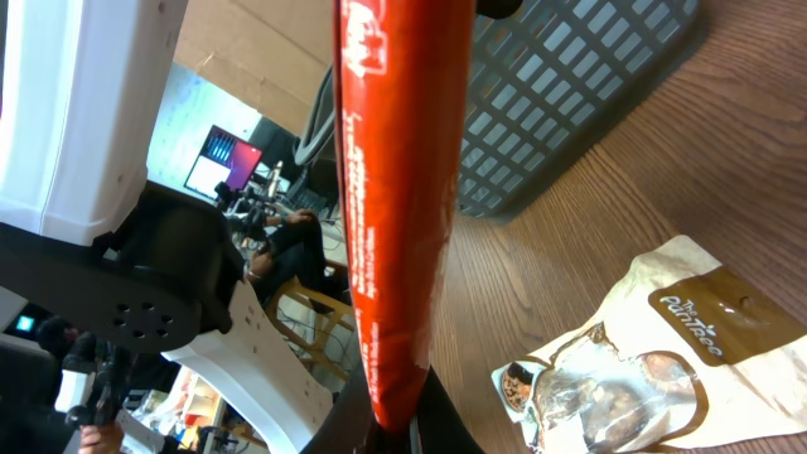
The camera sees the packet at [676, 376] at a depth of 28.2 centimeters.
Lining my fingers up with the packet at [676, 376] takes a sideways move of 19.2 centimeters to the right.
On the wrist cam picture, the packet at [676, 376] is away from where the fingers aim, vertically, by 14.2 centimeters down.
